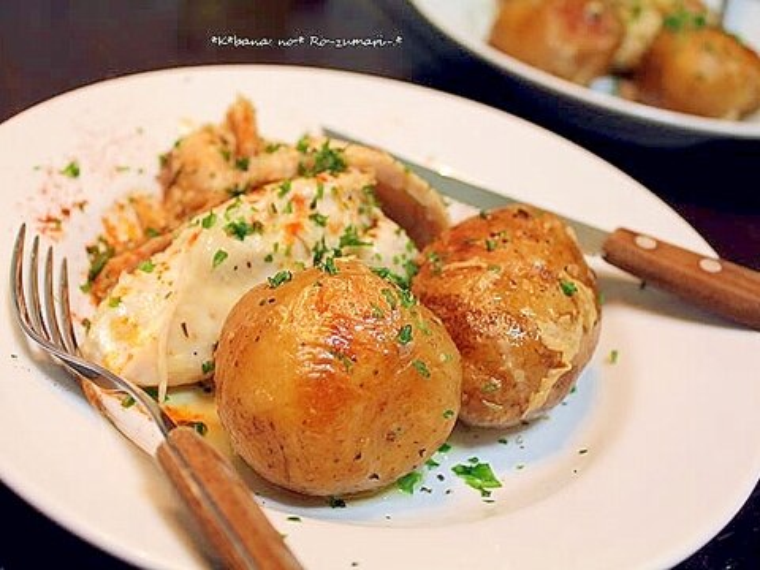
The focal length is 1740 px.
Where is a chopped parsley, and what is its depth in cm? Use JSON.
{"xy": [477, 477], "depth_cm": 46.7}
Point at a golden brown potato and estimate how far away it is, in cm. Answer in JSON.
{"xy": [336, 380], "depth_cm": 41.8}
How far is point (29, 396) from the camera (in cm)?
42.9
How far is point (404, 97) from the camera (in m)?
0.59
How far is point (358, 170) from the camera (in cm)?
51.4
